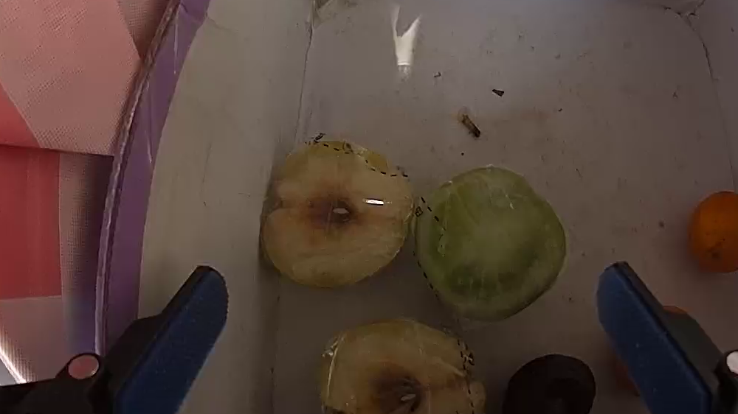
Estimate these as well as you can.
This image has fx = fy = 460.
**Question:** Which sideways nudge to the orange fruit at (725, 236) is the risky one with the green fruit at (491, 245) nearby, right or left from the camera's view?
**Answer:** left

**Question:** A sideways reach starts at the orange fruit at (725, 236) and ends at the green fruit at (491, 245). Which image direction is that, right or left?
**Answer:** left

